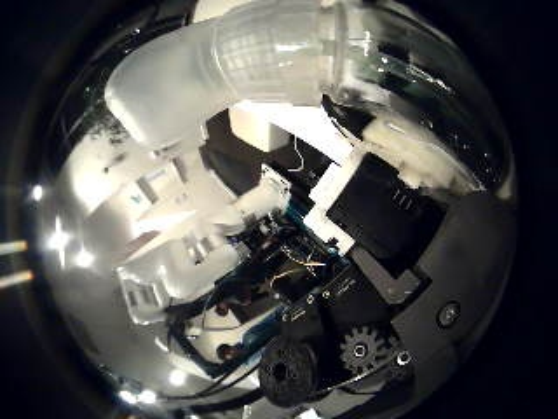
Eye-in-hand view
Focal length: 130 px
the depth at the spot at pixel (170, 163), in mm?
About 2621 millimetres.
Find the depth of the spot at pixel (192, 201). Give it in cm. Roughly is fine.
About 305 centimetres.
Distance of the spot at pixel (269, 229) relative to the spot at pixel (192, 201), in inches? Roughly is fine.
About 129 inches.
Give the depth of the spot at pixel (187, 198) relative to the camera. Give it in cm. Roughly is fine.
About 299 centimetres.
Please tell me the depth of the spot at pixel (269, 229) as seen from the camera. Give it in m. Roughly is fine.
About 0.58 metres.
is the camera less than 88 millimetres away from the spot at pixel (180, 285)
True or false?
False.
